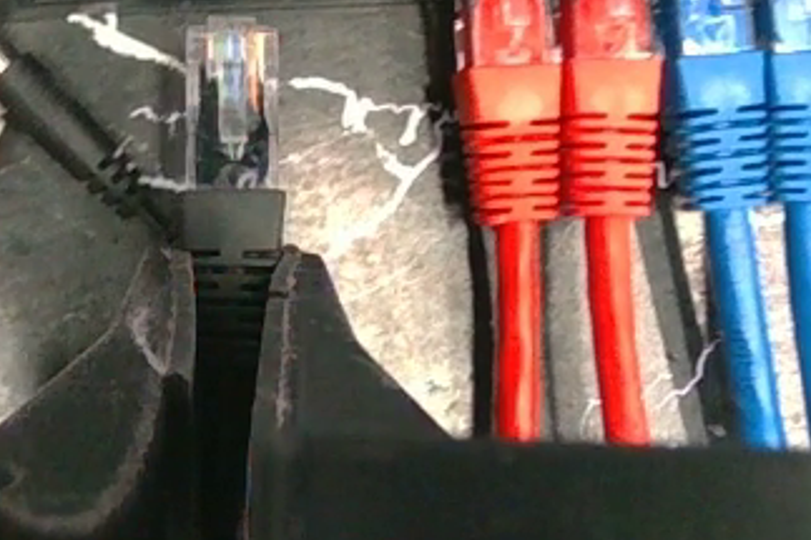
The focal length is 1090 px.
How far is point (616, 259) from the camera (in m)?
0.147
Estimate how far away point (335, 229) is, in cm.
15.8
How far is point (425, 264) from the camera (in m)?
0.159
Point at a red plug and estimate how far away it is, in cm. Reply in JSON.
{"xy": [613, 66], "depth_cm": 14.8}
